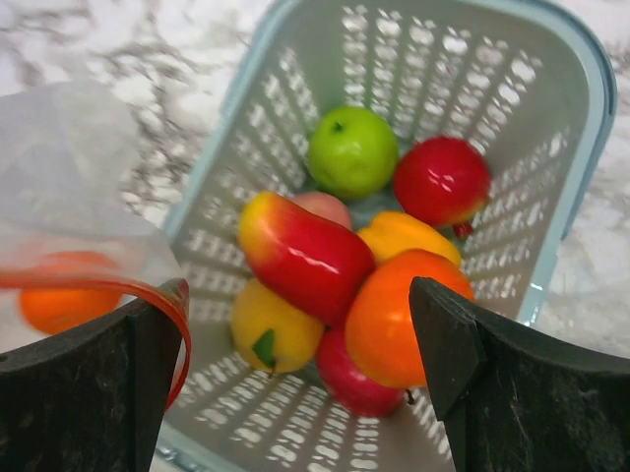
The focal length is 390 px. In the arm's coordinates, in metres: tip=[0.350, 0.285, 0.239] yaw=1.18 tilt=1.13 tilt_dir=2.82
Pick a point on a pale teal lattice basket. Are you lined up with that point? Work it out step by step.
Pale teal lattice basket: at (561, 177)
Spot straight below the gripper: (329, 306)
Offset right in the image ≈ 0.127 m
Offset up in the image ≈ 0.057 m
Image right, in the arm's axes = (cos(yaw), sin(yaw)) = (cos(1.18), sin(1.18)) = (0.381, 0.925)
Image up, in the arm's axes = (-sin(yaw), cos(yaw)) = (-0.925, 0.381)
Move = offset right · image right + offset up · image up = 0.127 · (0.381, 0.925) + 0.057 · (-0.925, 0.381) = (-0.004, 0.139) m
Target = tip + move = (0.350, 0.285) + (-0.004, 0.139) = (0.346, 0.424) m
Length of the move = √((-0.004)² + 0.139²) = 0.139 m
Lined up (within 0.02 m)? 0.139 ≥ 0.02, so no
